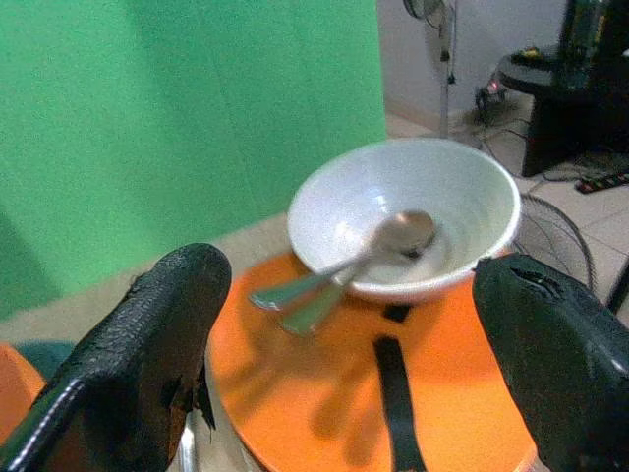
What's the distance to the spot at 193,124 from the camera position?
13.2 in
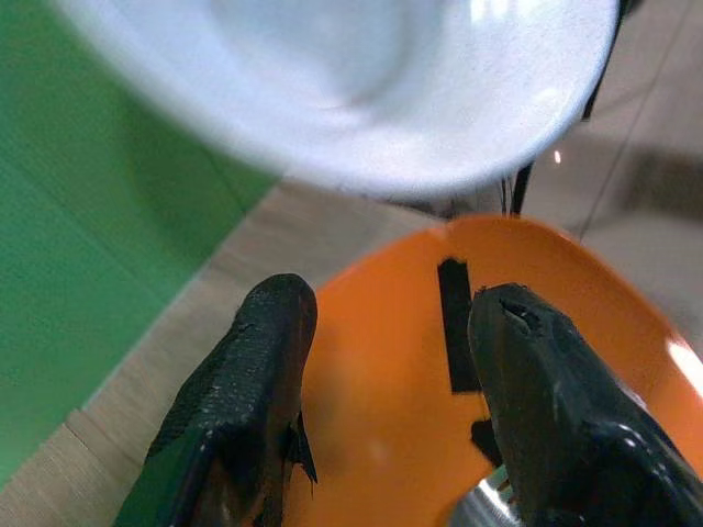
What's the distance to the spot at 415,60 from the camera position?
6.3 in
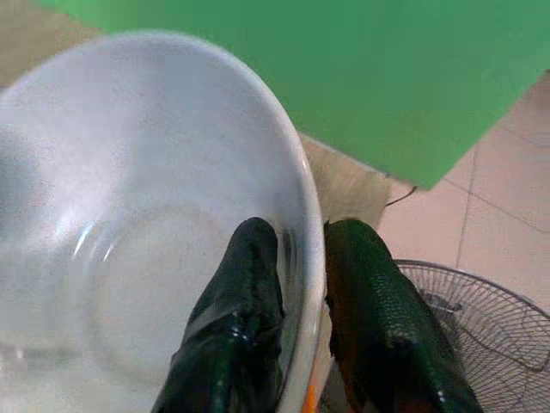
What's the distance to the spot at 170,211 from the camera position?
5.7 in
